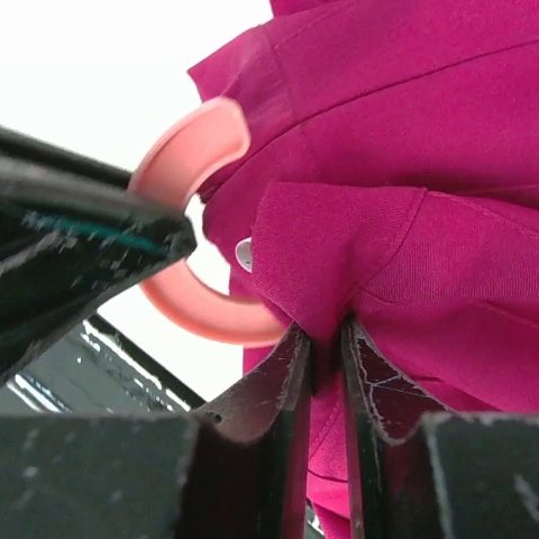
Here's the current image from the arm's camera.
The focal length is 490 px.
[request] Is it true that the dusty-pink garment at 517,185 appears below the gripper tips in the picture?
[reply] No.
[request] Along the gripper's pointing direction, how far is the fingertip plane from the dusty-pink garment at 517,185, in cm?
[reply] 3.0cm.
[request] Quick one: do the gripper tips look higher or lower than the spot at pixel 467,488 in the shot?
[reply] Higher.
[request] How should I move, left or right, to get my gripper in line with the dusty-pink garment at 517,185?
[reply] Right.
